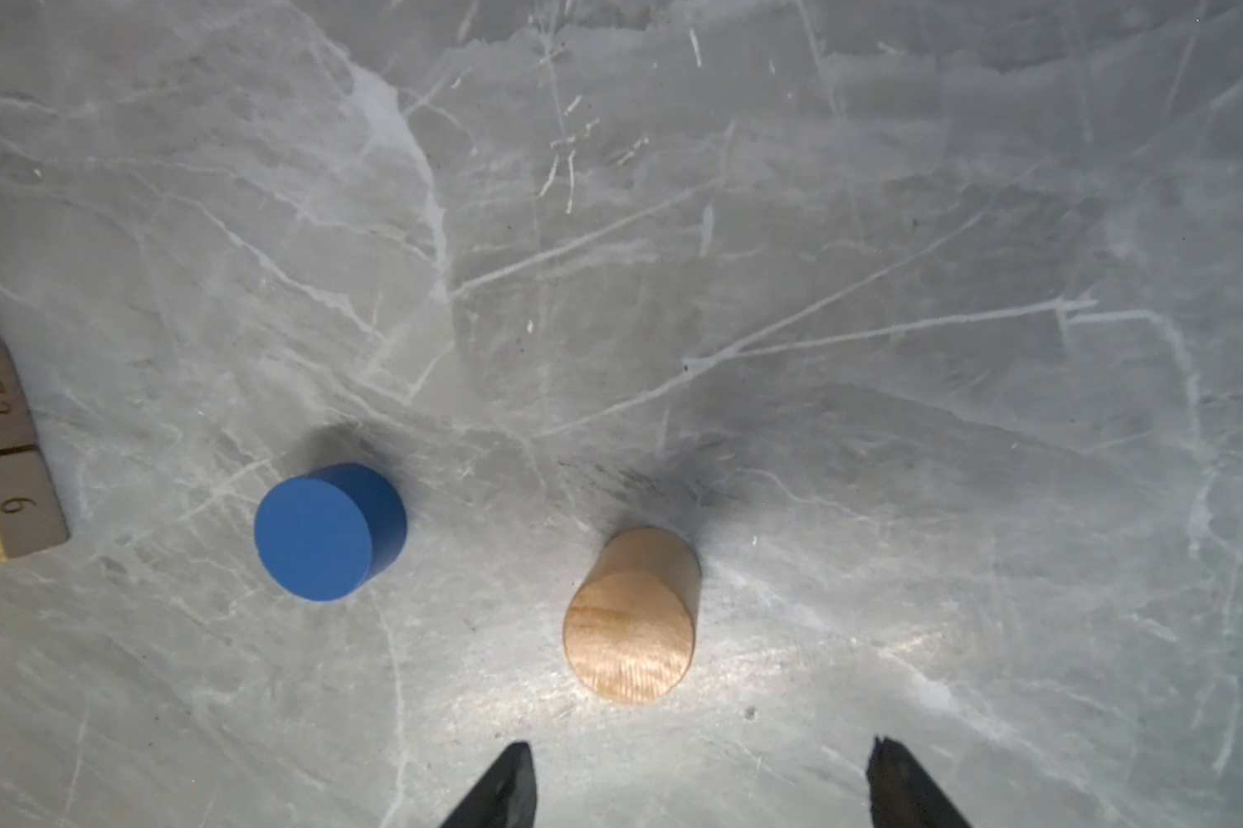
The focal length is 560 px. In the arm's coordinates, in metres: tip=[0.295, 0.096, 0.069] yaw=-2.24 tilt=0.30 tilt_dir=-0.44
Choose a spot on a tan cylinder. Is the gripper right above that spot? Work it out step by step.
Tan cylinder: pixel (631, 611)
Going straight down, the gripper lands at: (714, 611)
Gap right in the image ≈ -0.017 m
Gap up in the image ≈ 0.013 m
Image right, in the arm's axes = (cos(yaw), sin(yaw)) = (cos(-2.24), sin(-2.24)) = (-0.620, -0.784)
Image up, in the arm's axes = (-sin(yaw), cos(yaw)) = (0.784, -0.620)
Move = gap right · image right + gap up · image up = -0.017 · (-0.620, -0.784) + 0.013 · (0.784, -0.620) = (0.021, 0.005) m
New position = tip + move = (0.295, 0.096) + (0.021, 0.005) = (0.316, 0.101) m
Distance to move = √(0.021² + 0.005²) = 0.022 m
Lined up (within 0.02 m)? 0.022 ≥ 0.02, so no
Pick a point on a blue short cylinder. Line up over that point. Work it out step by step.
Blue short cylinder: pixel (331, 518)
Going straight down, the gripper lands at: (714, 611)
Gap right in the image ≈ -0.092 m
Gap up in the image ≈ 0.028 m
Image right, in the arm's axes = (cos(yaw), sin(yaw)) = (cos(-2.24), sin(-2.24)) = (-0.620, -0.784)
Image up, in the arm's axes = (-sin(yaw), cos(yaw)) = (0.784, -0.620)
Move = gap right · image right + gap up · image up = -0.092 · (-0.620, -0.784) + 0.028 · (0.784, -0.620) = (0.079, 0.055) m
New position = tip + move = (0.295, 0.096) + (0.079, 0.055) = (0.374, 0.151) m
Distance to move = √(0.079² + 0.055²) = 0.096 m
Already lined up (within 0.02 m)? 0.096 ≥ 0.02, so no
